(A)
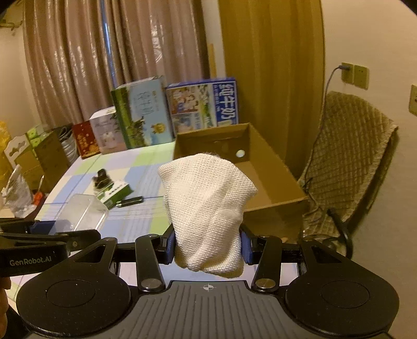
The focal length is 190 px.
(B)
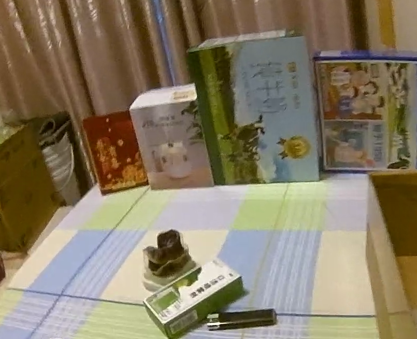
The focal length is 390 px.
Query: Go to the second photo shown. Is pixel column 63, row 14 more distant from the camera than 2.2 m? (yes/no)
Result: No
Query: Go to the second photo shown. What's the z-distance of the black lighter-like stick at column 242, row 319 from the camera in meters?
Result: It's 0.422 m away.
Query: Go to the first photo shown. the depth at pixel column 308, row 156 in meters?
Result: 1.003 m from the camera.
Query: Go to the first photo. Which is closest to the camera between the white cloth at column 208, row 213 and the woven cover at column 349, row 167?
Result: It's the white cloth.
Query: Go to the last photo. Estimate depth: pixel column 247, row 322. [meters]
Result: Depth: 0.418 m.
